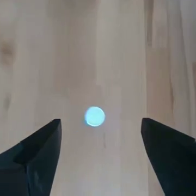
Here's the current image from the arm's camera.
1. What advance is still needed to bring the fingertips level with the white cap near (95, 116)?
11.8 cm ahead.
